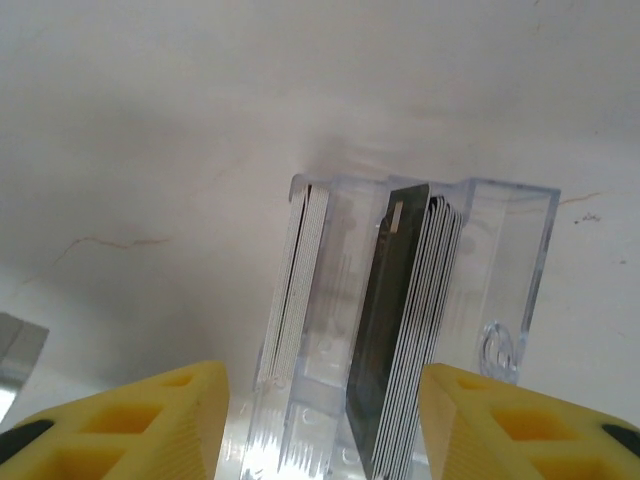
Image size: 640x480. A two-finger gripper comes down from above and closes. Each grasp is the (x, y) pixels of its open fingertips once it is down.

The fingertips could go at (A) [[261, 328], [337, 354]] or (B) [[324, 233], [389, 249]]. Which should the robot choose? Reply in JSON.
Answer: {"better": "A", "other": "finger_hits_object"}

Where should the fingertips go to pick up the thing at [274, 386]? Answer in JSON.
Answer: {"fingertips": [[274, 274], [347, 290]]}

